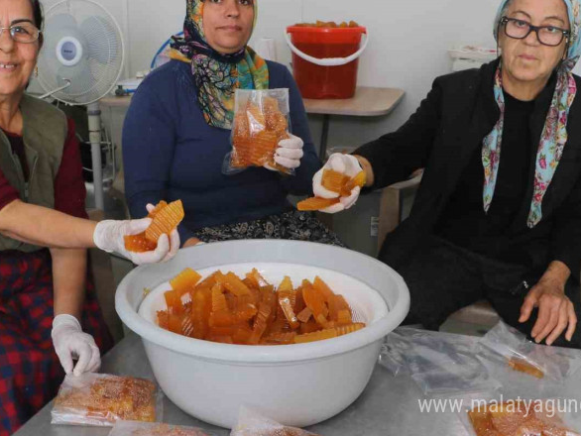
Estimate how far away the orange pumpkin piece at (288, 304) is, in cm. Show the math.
Opposite edges: (285, 276), (291, 325)
Actual size ≈ 8.9 cm
Size in the image = √((291 - 285)² + (325 - 276)²) = 49 px
Focal length ≈ 670 px
Depth = focal length · actual size / size in the image = 670 · 8.9 / 49 = 121.7 cm
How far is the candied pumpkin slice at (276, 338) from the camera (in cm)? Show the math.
Opposite edges: (262, 339), (295, 337)
Actual size ≈ 5.5 cm
Size in the image = √((295 - 262)² + (339 - 337)²) = 33 px
Depth = focal length · actual size / size in the image = 670 · 5.5 / 33 = 111.7 cm
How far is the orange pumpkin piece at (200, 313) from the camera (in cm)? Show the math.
Opposite edges: (201, 288), (201, 339)
Actual size ≈ 8.6 cm
Size in the image = 339 - 288 = 51 px
Depth = focal length · actual size / size in the image = 670 · 8.6 / 51 = 113.0 cm
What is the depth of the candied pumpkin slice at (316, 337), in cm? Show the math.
Opposite edges: (294, 341), (337, 332)
Actual size ≈ 6.9 cm
Size in the image = √((337 - 294)² + (341 - 332)²) = 44 px
Depth = focal length · actual size / size in the image = 670 · 6.9 / 44 = 105.1 cm
